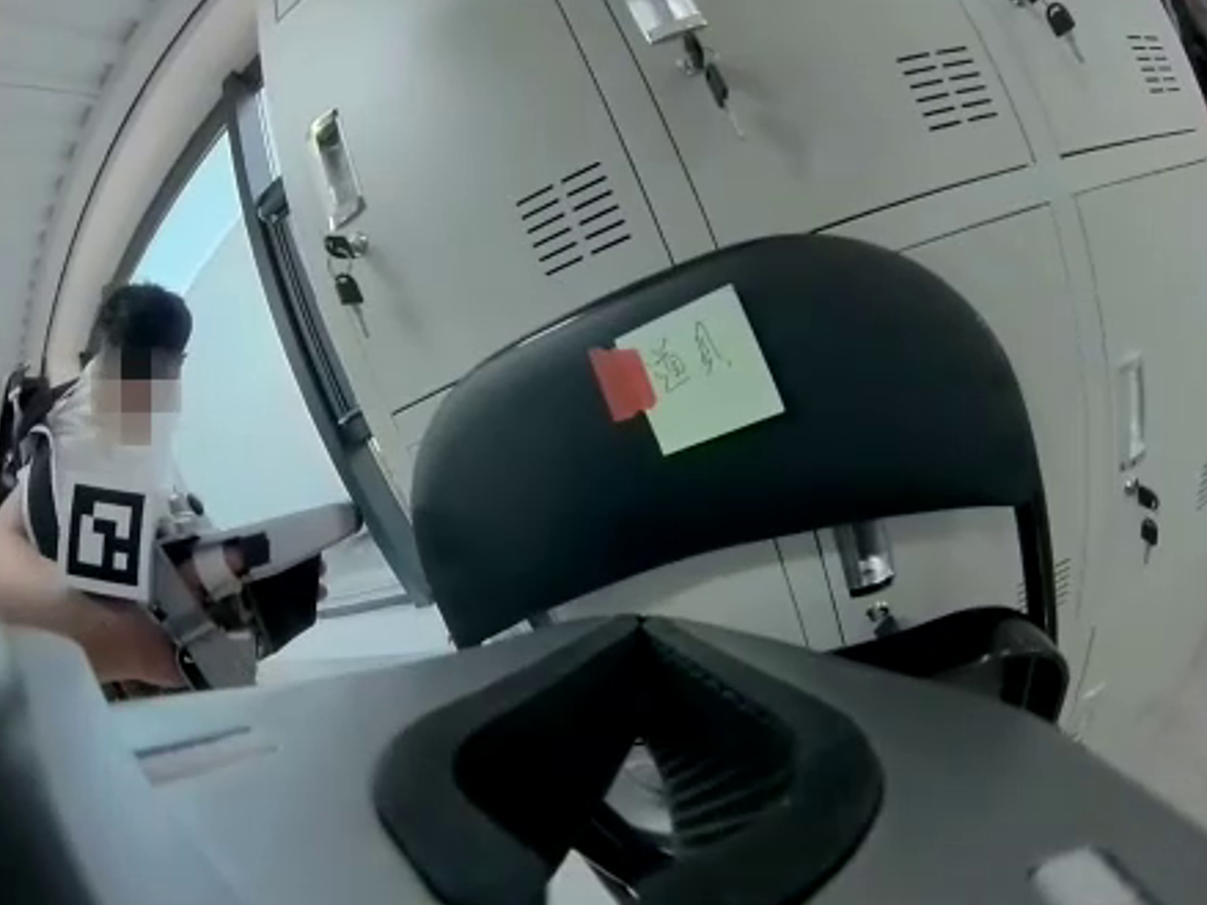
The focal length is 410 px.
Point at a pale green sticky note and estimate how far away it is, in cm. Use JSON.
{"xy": [710, 380], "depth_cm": 23.1}
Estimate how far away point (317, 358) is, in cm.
114.3
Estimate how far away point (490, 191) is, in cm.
26.3
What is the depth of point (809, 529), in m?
0.235
